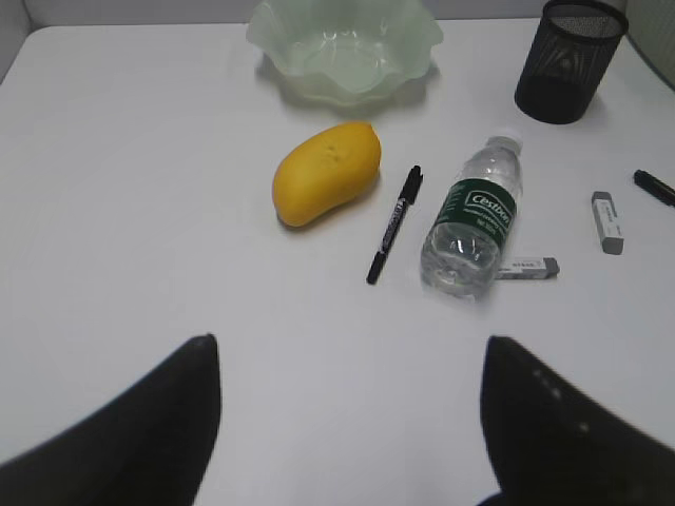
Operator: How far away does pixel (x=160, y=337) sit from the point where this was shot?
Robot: roughly 387 millimeters
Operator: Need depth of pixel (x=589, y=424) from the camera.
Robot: roughly 81 millimeters
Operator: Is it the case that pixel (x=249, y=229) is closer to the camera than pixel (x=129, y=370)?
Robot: no
